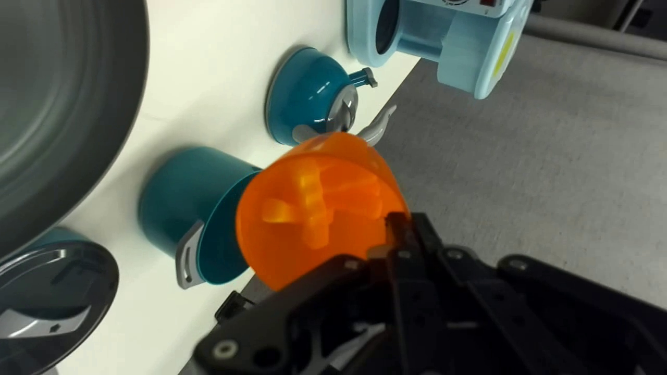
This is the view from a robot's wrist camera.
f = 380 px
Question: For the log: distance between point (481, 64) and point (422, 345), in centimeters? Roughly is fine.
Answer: 46 centimeters or so.

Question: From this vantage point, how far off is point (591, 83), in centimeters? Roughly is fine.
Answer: The camera is 163 centimeters from point (591, 83).

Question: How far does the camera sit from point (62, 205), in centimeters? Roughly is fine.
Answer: It's 25 centimeters away.

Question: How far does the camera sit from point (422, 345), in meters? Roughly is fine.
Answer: Looks like 0.08 meters.

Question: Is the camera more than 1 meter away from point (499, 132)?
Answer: yes

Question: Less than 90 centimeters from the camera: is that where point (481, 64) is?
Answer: yes

